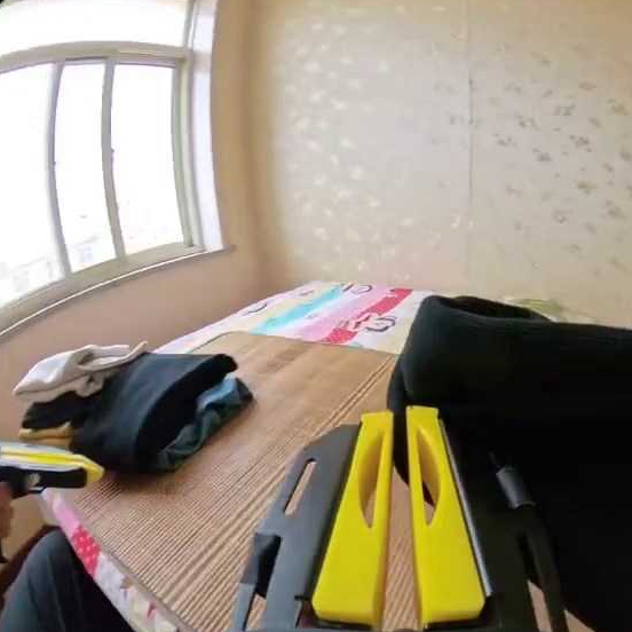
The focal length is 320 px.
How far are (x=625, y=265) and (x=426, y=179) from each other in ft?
3.277

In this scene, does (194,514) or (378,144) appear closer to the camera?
(194,514)

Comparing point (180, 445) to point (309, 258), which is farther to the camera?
point (309, 258)

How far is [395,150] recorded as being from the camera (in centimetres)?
152.0

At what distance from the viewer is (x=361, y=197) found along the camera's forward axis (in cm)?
167.5

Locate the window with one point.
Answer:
(52, 191)

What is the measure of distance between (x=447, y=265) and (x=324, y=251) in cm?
68.0

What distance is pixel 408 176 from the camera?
4.989 ft

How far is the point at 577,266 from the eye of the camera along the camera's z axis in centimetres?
117.4

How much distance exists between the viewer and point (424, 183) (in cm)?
149.0

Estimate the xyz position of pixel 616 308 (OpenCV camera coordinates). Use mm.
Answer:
(1332, -147, 1089)

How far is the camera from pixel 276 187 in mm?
1934

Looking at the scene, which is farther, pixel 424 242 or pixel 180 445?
pixel 424 242

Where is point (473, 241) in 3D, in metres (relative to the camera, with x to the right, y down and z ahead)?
(0.705, -0.387, 1.424)

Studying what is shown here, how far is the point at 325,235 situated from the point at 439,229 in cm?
61.9

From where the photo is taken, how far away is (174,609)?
306 mm

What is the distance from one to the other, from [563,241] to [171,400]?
1.578 metres

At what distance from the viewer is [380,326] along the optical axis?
1.168m
